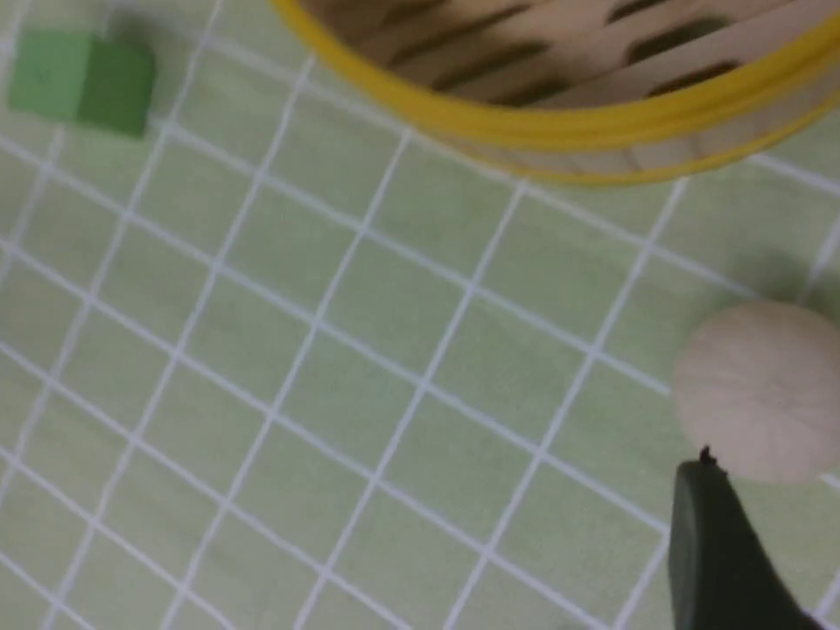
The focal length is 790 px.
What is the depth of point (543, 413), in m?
0.272
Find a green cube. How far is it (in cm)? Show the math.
Position in the image: (80, 84)
Endpoints: (73, 122), (91, 34)
Size in the image = √((91 − 73)² + (122 − 34)²) = 90 px
Actual size ≈ 3.3 cm
Depth = focal length × actual size ÷ size in the image = 790 × 3.3 ÷ 90 = 29.0 cm
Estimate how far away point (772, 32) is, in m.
0.220
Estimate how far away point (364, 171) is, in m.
0.295
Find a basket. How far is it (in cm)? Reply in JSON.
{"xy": [583, 90], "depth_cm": 23.8}
